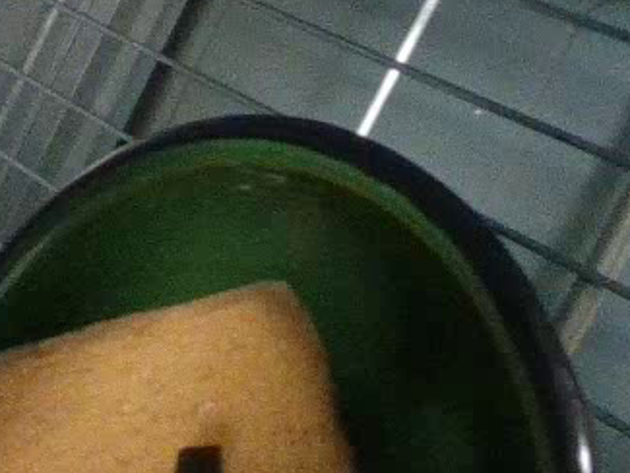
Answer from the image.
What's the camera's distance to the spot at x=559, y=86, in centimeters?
~27.5 cm
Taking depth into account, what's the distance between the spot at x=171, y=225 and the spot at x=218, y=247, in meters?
~0.010 m
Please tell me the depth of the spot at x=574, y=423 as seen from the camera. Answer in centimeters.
~17.1 cm
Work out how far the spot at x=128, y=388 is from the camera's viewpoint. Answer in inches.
~9.2 in
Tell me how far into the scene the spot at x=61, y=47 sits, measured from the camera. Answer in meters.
~0.362 m
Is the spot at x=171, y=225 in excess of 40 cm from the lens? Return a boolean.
False
